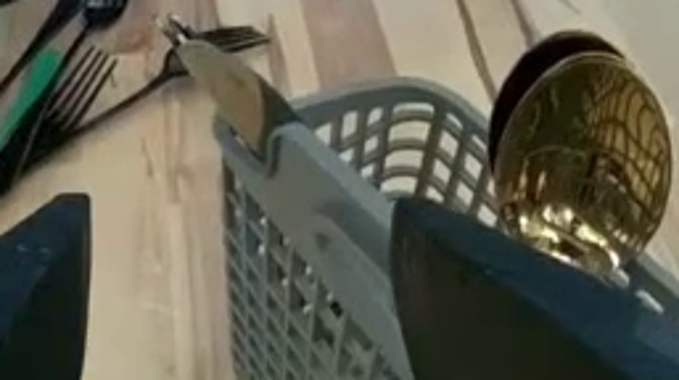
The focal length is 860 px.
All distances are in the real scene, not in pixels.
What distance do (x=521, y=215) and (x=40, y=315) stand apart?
18.2 centimetres

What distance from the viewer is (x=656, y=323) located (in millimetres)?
79

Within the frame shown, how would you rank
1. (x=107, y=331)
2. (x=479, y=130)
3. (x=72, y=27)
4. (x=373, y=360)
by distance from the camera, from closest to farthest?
1. (x=373, y=360)
2. (x=479, y=130)
3. (x=107, y=331)
4. (x=72, y=27)

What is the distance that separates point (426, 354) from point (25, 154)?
1.235 feet

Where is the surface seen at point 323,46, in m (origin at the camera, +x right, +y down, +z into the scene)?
(-0.010, -0.085, 0.511)

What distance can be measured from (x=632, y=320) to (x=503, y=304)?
0.42 inches

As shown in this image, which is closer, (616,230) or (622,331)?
(622,331)

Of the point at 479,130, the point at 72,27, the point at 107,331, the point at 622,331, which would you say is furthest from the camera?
the point at 72,27

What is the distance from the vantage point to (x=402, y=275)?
0.310ft

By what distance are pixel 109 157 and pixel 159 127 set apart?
0.108 feet

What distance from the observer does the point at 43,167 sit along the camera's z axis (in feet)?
1.421

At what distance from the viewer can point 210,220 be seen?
422mm

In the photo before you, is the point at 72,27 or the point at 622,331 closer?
the point at 622,331

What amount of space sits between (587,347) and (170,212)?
364 mm

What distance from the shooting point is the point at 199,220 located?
422 millimetres

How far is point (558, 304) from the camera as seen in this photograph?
0.269ft

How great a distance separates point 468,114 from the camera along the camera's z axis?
29.2cm

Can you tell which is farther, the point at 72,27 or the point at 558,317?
the point at 72,27

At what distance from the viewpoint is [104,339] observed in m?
0.377

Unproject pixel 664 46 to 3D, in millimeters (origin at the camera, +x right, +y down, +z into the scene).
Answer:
(179, -84, 530)

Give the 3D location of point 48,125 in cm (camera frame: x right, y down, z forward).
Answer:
(-15.6, -3.4, 44.3)

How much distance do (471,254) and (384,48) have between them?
0.430 m

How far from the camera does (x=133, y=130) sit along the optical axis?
45.6 cm
